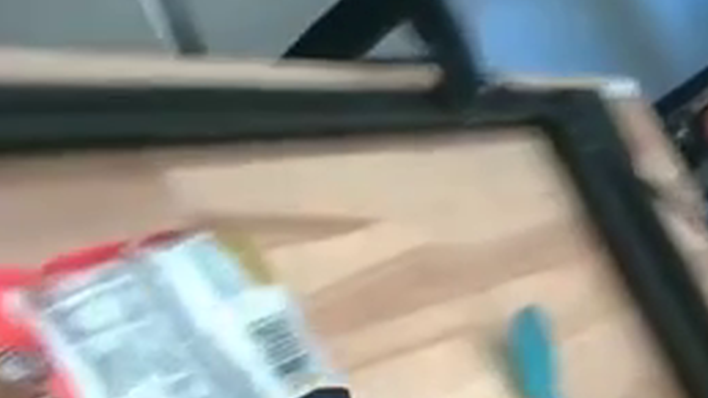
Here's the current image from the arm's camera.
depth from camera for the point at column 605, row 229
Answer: 58.0 centimetres.
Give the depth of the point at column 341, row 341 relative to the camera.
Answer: 39.5 centimetres.
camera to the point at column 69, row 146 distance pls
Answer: 36.0 centimetres.
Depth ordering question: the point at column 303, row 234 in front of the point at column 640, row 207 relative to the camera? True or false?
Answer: True.
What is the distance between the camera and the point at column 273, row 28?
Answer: 192.2 centimetres.
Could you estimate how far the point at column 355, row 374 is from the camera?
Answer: 38.9 centimetres.
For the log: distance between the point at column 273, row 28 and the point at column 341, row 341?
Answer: 158.7 centimetres.
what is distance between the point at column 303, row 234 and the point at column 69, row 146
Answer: 10.3 centimetres.
